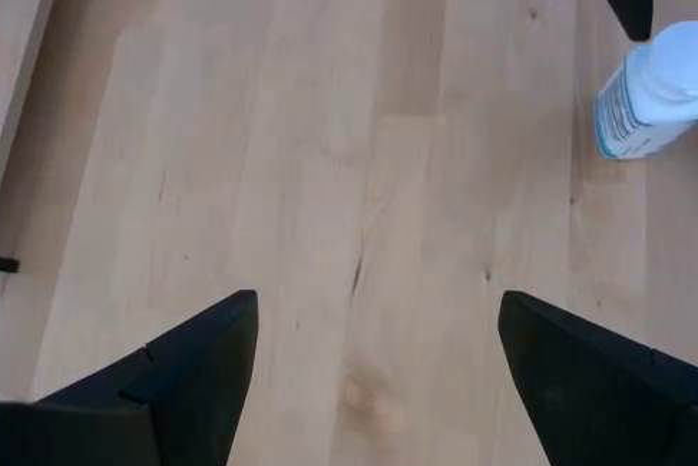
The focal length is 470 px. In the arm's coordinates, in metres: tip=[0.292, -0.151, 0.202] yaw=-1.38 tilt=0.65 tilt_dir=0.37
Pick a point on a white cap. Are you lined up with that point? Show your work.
White cap: at (692, 49)
Where the gripper would land if lowered straight down: (394, 356)
Offset right in the image ≈ 0.159 m
Offset up in the image ≈ 0.145 m
Image right, in the arm's axes = (cos(yaw), sin(yaw)) = (cos(-1.38), sin(-1.38)) = (0.190, -0.982)
Image up, in the arm's axes = (-sin(yaw), cos(yaw)) = (0.982, 0.190)
Move = offset right · image right + offset up · image up = 0.159 · (0.190, -0.982) + 0.145 · (0.982, 0.190) = (0.173, -0.129) m
Goal = tip + move = (0.292, -0.151) + (0.173, -0.129) = (0.465, -0.280) m
Distance to move = √(0.173² + (-0.129)²) = 0.216 m
Lined up (within 0.02 m)? 0.216 ≥ 0.02, so no
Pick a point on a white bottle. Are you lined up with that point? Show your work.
White bottle: at (654, 96)
Where the gripper would land if lowered straight down: (394, 356)
Offset right in the image ≈ 0.145 m
Offset up in the image ≈ 0.129 m
Image right, in the arm's axes = (cos(yaw), sin(yaw)) = (cos(-1.38), sin(-1.38)) = (0.190, -0.982)
Image up, in the arm's axes = (-sin(yaw), cos(yaw)) = (0.982, 0.190)
Move = offset right · image right + offset up · image up = 0.145 · (0.190, -0.982) + 0.129 · (0.982, 0.190) = (0.154, -0.118) m
Goal = tip + move = (0.292, -0.151) + (0.154, -0.118) = (0.446, -0.269) m
Distance to move = √(0.154² + (-0.118)²) = 0.194 m
Lined up (within 0.02 m)? 0.194 ≥ 0.02, so no
